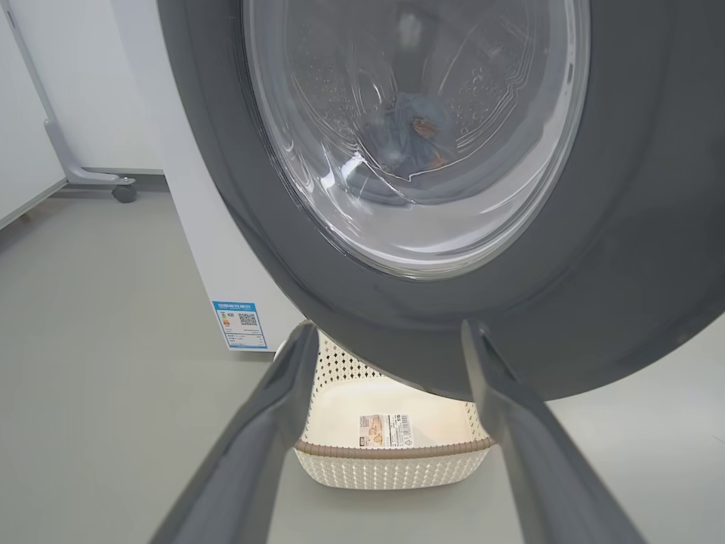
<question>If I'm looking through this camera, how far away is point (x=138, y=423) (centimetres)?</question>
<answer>48.1 cm</answer>
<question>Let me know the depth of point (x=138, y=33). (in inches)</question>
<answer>14.3 in</answer>
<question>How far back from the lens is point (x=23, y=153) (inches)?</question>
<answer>36.3 in</answer>
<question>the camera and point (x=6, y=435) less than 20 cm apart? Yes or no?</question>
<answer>no</answer>
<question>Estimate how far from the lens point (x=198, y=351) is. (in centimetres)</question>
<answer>58.2 cm</answer>
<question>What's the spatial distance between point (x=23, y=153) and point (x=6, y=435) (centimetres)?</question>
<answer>79.2 cm</answer>
